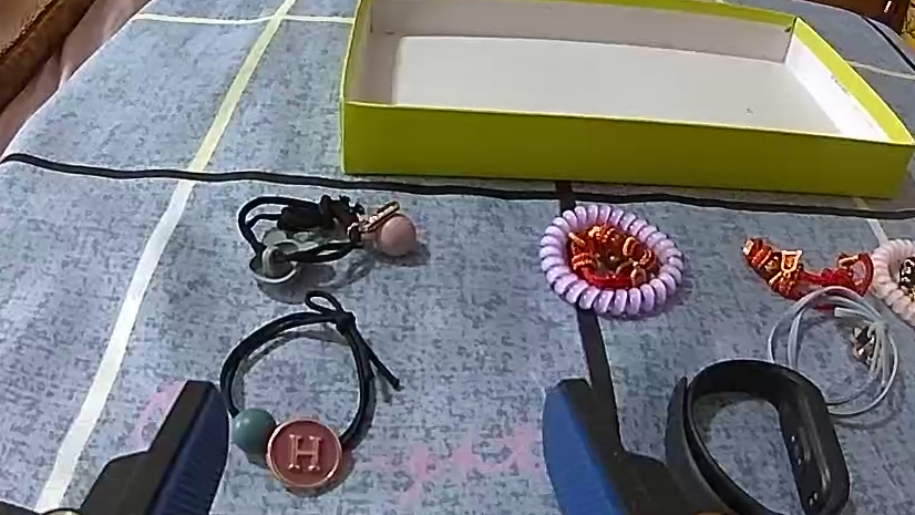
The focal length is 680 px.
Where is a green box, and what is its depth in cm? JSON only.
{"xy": [462, 78], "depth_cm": 34.5}
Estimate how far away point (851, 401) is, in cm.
18.5
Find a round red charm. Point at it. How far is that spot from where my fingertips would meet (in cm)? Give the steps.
Where the fingertips would meet: at (380, 396), depth ≈ 13.1 cm
Round red charm: at (302, 453), depth ≈ 17.4 cm
Ahead = object depth − fingertip depth = 17.4 − 13.1 = 4.3 cm
Right of the fingertips ≈ -2.1 cm
Down from the fingertips ≈ 2.8 cm
Distance = √(ahead² + right² + down²) = √(4.3² + (-2.1)² + 2.8²) = 5.5 cm
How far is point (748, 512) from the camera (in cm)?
14.6
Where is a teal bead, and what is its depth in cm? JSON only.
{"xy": [254, 423], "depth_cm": 18.0}
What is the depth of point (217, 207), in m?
0.26
